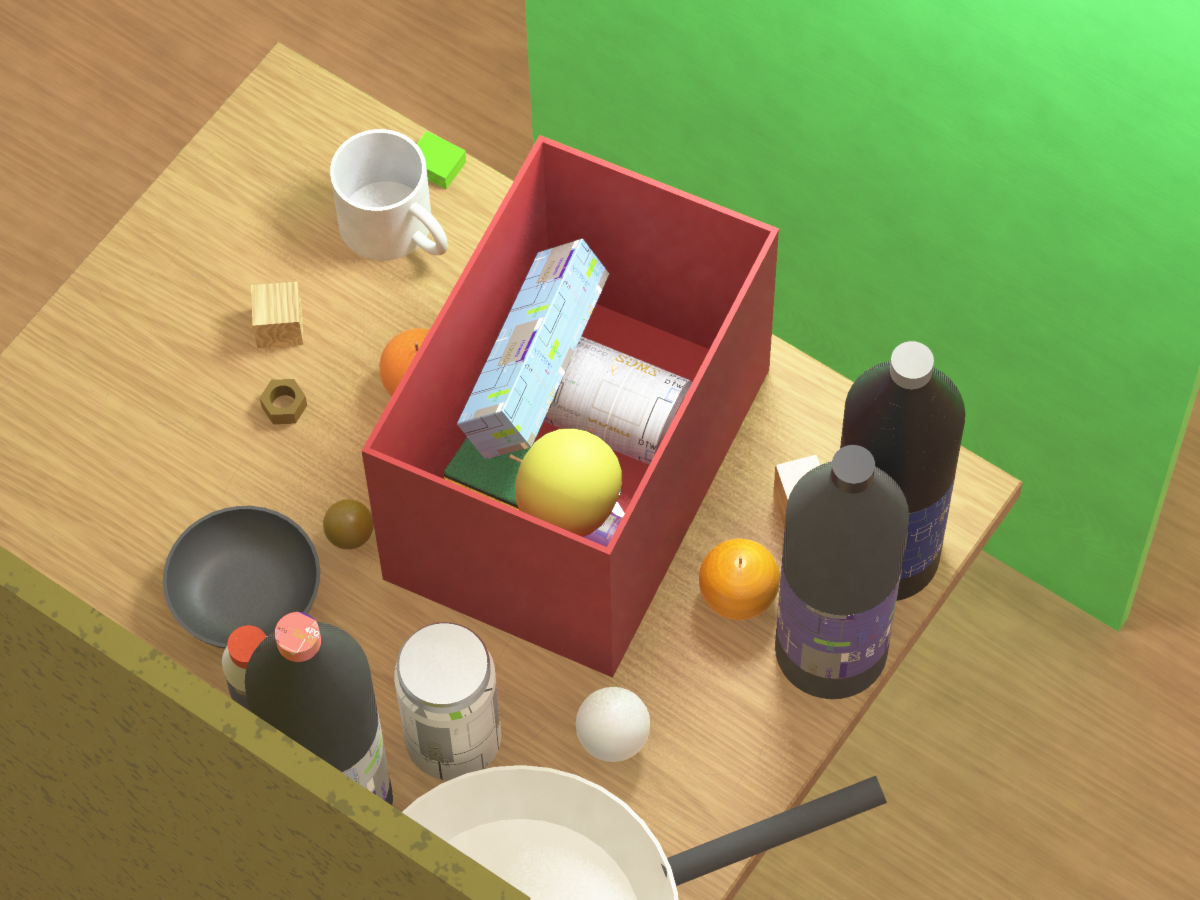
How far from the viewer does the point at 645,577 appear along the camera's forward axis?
253.1 centimetres

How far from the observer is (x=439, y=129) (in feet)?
12.817

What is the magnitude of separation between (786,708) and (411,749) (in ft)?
0.956

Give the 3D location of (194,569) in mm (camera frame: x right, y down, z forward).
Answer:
(-319, 94, 2602)

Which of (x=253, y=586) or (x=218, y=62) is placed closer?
(x=253, y=586)

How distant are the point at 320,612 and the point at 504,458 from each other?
0.204 metres

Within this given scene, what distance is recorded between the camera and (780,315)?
11.487 feet

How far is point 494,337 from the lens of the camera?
2622mm

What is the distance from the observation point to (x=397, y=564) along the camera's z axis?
2.565 meters

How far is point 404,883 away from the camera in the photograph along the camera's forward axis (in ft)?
6.435

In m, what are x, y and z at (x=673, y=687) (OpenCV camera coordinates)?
(0.057, 0.184, 2.560)

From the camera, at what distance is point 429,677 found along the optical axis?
2.411 m

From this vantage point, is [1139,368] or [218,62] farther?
[218,62]

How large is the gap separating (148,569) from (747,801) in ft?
1.669

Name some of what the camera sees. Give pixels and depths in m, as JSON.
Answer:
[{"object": "can", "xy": [617, 399], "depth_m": 2.594}, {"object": "ball", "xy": [348, 524], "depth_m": 2.587}]

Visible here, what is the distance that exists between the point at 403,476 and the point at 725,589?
0.934 feet

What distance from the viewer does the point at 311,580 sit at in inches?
101.80

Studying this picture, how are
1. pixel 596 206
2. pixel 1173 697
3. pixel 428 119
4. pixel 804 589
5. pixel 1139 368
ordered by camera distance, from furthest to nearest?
pixel 428 119 → pixel 1173 697 → pixel 1139 368 → pixel 596 206 → pixel 804 589
